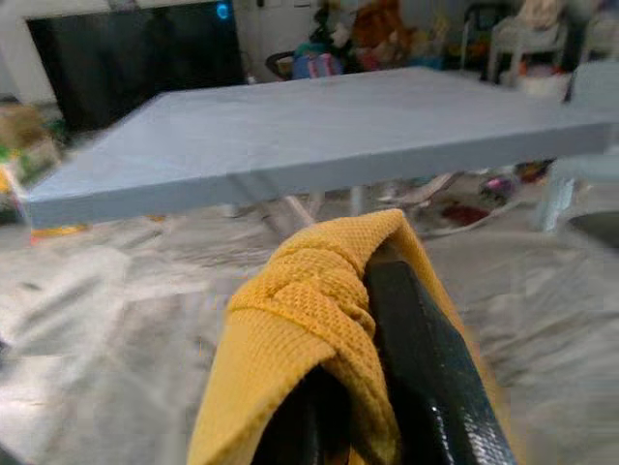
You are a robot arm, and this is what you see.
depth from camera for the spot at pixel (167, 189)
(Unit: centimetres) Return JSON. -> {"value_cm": 45.8}
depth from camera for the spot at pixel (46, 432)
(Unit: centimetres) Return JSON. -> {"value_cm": 97.5}
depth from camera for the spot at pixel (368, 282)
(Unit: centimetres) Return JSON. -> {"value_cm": 7.4}
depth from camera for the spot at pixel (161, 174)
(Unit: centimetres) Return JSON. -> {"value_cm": 46.9}
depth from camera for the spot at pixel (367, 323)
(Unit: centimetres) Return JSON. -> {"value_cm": 6.5}
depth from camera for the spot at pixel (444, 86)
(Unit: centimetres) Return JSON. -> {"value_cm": 79.5}
